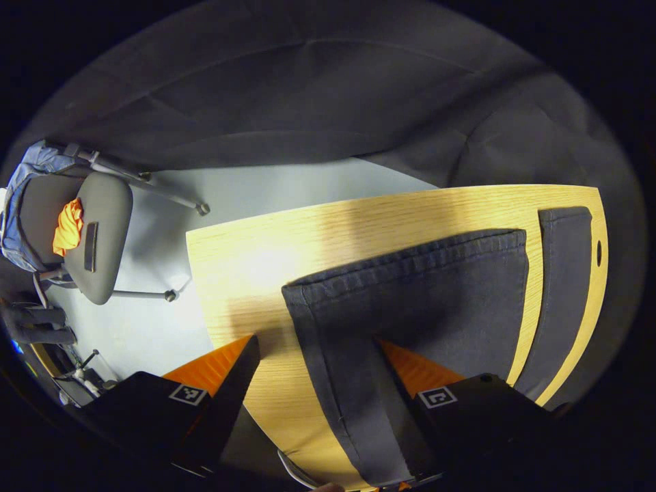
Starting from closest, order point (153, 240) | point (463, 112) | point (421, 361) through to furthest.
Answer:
point (421, 361)
point (463, 112)
point (153, 240)

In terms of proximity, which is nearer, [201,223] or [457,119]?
[457,119]

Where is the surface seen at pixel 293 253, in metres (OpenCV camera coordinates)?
(-0.021, 0.005, 0.133)

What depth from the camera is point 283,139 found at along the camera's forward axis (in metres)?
0.667

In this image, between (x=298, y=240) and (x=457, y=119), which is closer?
(x=298, y=240)

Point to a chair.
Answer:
[84, 239]

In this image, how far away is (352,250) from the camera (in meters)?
0.134

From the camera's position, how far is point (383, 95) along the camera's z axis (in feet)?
1.385

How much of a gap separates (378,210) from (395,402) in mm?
125

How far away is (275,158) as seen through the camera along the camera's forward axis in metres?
0.823

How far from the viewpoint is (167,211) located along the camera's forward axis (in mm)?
957

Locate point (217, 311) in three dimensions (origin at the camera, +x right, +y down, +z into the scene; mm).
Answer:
(-76, 51, 131)

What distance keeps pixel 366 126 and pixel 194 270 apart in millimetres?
683

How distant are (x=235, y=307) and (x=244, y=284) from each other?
0.066ft

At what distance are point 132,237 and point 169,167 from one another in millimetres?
577

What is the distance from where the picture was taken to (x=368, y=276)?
0.422 feet

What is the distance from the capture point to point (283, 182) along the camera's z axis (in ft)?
3.146

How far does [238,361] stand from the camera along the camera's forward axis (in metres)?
0.099
